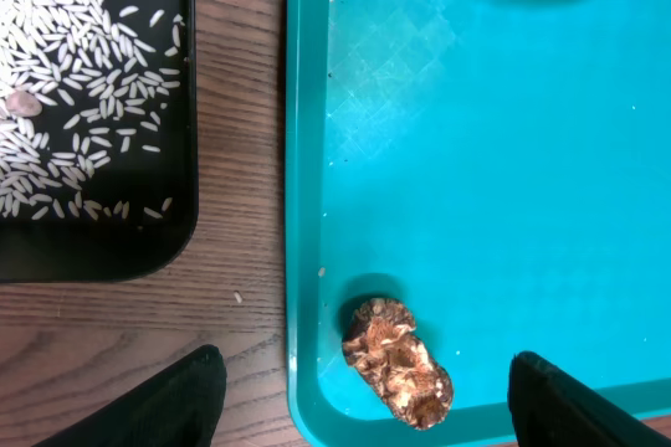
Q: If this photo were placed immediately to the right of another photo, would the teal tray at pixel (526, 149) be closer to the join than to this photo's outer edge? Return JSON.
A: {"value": "no"}
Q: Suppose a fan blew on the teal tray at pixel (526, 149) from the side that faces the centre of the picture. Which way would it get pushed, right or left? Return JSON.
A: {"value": "right"}
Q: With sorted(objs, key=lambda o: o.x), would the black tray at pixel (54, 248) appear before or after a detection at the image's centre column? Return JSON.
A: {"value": "before"}
